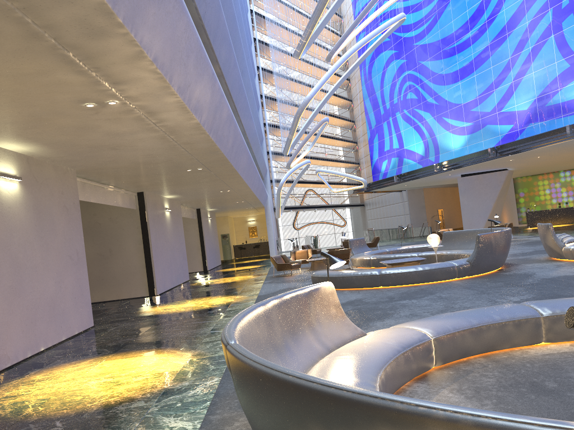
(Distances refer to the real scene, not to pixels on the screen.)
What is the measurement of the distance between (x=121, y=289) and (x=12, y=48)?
499 inches

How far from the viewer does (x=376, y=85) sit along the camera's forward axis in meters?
39.8

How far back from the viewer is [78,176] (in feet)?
38.8

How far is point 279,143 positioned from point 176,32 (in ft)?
137

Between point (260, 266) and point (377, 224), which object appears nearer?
point (260, 266)

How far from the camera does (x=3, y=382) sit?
6635 millimetres

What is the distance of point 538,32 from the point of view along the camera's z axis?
24287 mm

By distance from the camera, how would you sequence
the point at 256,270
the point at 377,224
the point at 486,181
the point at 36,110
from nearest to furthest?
the point at 36,110 < the point at 256,270 < the point at 486,181 < the point at 377,224

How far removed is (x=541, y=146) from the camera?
2389cm

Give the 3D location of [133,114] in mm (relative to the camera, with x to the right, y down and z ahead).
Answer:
(-2177, -1664, 7028)

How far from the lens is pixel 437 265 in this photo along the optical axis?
11349mm

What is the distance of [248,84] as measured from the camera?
24.5 m

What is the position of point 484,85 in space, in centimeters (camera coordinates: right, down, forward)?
(1122, -833, 2821)

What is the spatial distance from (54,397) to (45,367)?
189 centimetres

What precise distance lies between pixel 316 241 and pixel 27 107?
34799mm

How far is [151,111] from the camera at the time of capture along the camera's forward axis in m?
6.97

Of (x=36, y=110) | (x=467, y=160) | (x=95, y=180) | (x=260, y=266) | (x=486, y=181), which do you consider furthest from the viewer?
(x=486, y=181)

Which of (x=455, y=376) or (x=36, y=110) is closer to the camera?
(x=455, y=376)

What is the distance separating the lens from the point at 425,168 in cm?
3181

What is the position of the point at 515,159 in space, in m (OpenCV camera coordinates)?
(12.99, -4.13, 28.18)

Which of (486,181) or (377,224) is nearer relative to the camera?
(486,181)

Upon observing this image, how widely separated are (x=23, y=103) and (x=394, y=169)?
34.7 meters

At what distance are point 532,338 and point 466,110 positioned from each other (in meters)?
27.3
